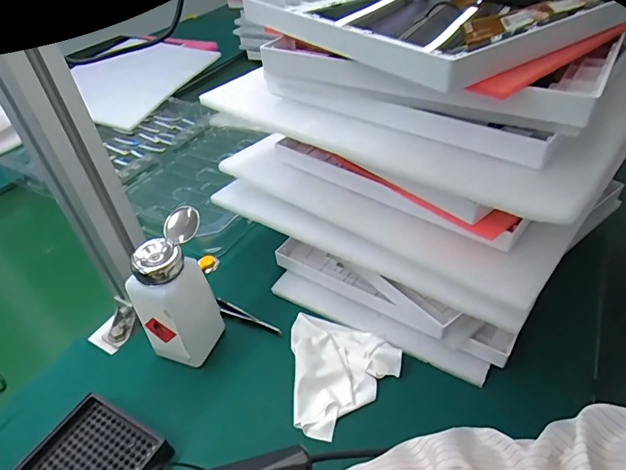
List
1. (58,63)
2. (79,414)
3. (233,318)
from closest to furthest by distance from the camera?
(58,63)
(79,414)
(233,318)

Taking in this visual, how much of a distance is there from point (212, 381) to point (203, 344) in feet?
0.11

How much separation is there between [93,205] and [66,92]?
91 mm

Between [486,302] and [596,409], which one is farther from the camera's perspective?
[486,302]

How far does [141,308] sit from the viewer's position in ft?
1.19

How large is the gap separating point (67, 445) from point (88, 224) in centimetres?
18.1

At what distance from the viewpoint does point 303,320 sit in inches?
16.40

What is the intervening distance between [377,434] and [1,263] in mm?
679

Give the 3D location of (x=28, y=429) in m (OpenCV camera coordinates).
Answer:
(-0.243, 0.166, 0.365)

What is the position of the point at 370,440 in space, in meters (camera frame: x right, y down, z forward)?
(0.046, 0.167, 0.349)

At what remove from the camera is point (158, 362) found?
41.0 centimetres

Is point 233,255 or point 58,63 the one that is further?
point 233,255

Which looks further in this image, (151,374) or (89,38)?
(89,38)

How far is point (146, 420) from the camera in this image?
370mm

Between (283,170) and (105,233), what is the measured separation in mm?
178

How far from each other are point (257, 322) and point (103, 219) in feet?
0.56

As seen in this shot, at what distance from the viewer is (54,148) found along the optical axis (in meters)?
0.32

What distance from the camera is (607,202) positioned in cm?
47.3

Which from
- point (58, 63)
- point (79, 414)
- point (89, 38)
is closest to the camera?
point (58, 63)

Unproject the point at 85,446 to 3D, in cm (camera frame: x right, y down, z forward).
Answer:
(-18.4, 17.1, 34.6)

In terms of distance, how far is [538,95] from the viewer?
26.4cm

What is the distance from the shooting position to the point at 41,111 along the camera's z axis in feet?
0.99

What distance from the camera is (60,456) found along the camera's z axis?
341 millimetres
